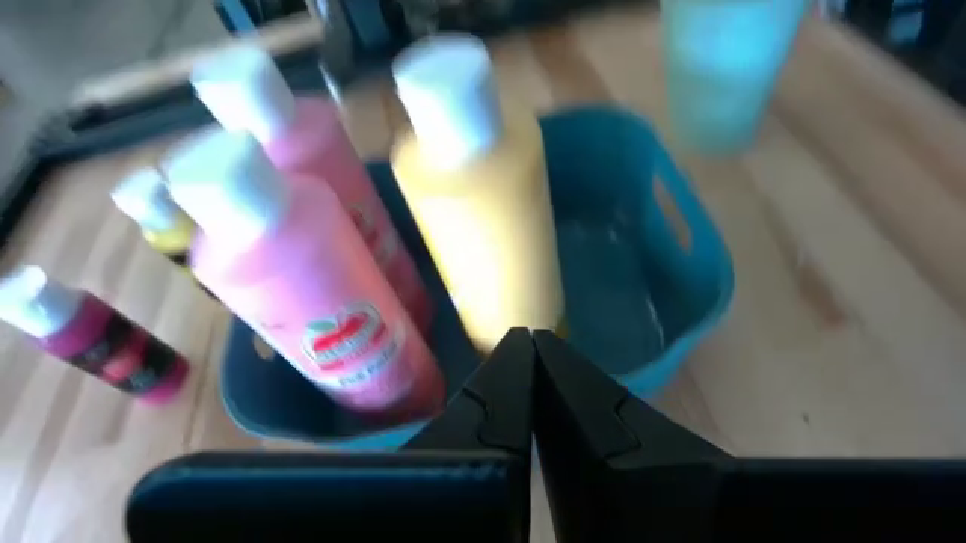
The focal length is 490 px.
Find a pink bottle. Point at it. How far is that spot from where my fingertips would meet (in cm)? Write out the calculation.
Where the fingertips would meet: pixel (531, 360), depth ≈ 11.0 cm
Pink bottle: pixel (283, 261), depth ≈ 14.2 cm
Ahead = object depth − fingertip depth = 14.2 − 11.0 = 3.2 cm
Right of the fingertips ≈ -6.9 cm
Down from the fingertips ≈ -2.3 cm
Total distance = √(ahead² + right² + down²) = √(3.2² + (-6.9)² + (-2.3)²) = 7.9 cm
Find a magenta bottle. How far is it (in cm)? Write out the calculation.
Pixel: (82, 331)
Edges: (74, 365), (105, 304)
Size in pixels = √((105 − 74)² + (365 − 304)²) = 68 px
True size ≈ 3.4 cm
Distance = focal length × true size / size in pixels = 490 × 3.4 / 68 = 24.5 cm
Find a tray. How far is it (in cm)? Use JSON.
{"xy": [645, 261], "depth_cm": 26.4}
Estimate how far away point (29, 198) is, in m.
0.47
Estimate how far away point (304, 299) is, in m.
0.15
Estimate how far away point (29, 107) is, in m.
2.78
